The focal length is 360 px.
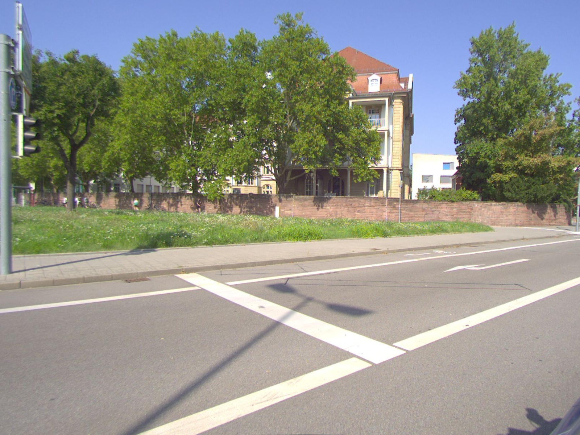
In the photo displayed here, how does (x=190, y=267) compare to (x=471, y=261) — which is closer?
(x=190, y=267)

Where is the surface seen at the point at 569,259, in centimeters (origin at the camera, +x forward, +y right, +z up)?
(1138, 916, -131)

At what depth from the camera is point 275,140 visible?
113ft

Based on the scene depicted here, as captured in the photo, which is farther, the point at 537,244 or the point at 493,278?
the point at 537,244

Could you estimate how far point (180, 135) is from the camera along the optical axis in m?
41.2

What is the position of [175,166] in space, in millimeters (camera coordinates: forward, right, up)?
(41874, -13066, 5614)

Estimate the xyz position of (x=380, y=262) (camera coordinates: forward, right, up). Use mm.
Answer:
(10385, 2658, -1280)

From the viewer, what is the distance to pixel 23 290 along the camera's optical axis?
676 centimetres

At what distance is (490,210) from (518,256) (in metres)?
24.2

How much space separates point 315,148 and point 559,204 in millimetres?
27478

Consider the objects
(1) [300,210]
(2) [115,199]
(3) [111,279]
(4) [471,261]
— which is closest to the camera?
(3) [111,279]

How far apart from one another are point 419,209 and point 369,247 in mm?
21814

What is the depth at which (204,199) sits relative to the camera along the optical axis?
40260 millimetres

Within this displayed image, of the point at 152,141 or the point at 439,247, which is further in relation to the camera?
the point at 152,141

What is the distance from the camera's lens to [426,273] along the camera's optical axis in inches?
340

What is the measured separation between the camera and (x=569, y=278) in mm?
8054

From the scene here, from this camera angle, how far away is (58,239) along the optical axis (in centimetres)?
1082

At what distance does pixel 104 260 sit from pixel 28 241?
9.08ft

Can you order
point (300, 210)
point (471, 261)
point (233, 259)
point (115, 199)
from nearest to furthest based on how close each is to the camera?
point (233, 259) < point (471, 261) < point (300, 210) < point (115, 199)

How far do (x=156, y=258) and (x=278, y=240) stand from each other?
5263 millimetres

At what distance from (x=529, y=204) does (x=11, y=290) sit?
131 ft

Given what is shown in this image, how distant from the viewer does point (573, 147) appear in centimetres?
3711

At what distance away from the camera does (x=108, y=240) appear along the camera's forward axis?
11.2 m
